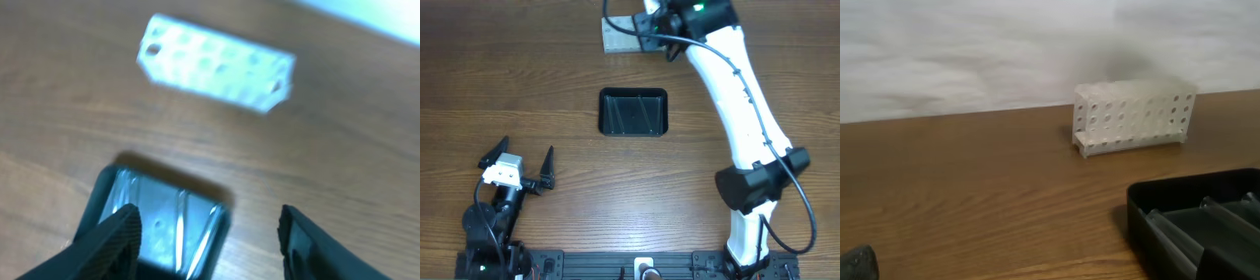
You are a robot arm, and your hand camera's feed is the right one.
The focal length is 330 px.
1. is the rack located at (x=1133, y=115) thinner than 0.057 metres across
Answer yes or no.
No
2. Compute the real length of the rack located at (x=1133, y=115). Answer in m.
0.186 metres
